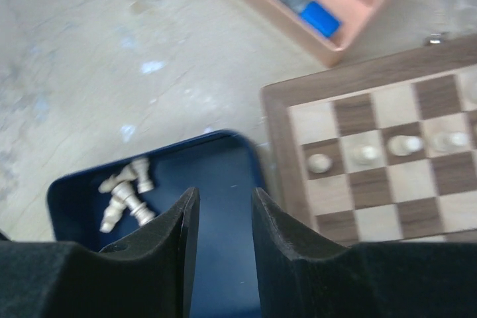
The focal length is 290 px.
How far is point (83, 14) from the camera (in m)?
0.300
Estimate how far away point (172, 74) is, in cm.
28.3
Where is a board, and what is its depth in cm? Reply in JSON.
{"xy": [424, 197], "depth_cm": 21.9}
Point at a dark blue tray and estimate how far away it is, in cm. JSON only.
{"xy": [209, 162], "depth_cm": 27.5}
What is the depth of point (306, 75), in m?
0.235
